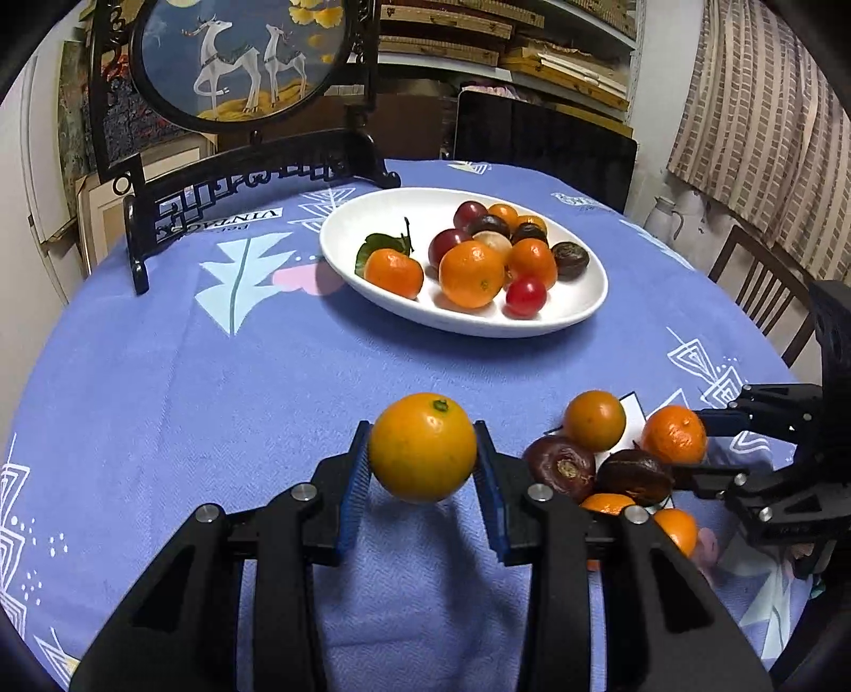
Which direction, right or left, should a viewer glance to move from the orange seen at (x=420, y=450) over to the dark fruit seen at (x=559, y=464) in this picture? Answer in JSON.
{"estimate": "right"}
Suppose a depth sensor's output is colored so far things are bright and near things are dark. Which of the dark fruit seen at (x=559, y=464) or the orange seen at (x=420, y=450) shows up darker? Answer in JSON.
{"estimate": "the orange"}
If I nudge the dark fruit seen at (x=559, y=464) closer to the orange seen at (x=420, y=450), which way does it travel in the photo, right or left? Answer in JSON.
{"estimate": "left"}
